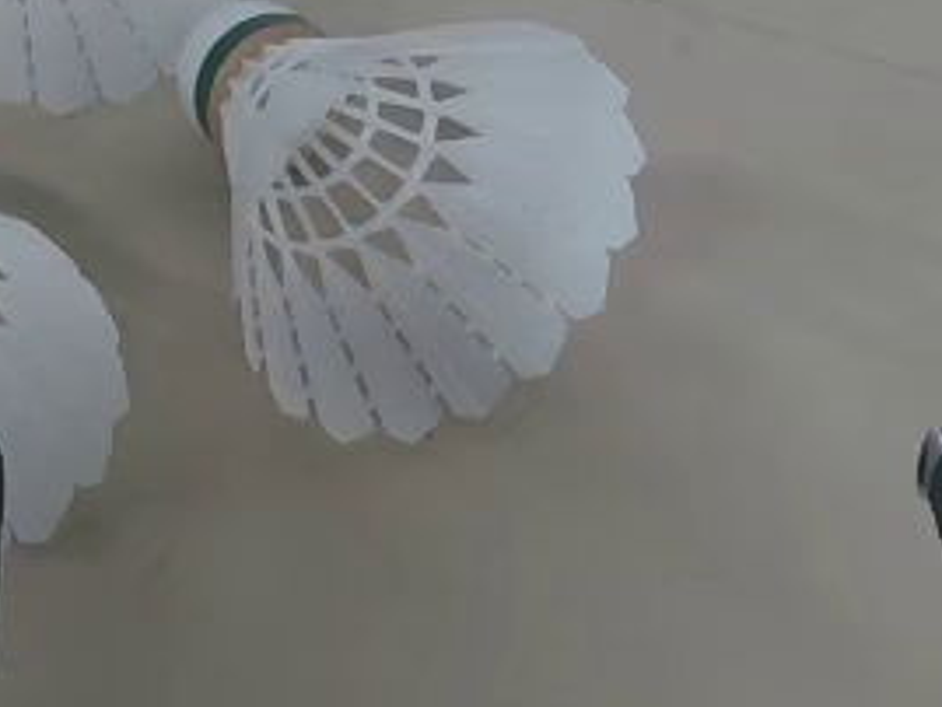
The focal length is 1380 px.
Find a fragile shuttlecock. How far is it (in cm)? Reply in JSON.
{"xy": [432, 183], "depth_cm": 19.6}
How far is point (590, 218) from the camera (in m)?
0.197
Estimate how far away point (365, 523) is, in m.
0.191
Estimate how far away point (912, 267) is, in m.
0.217
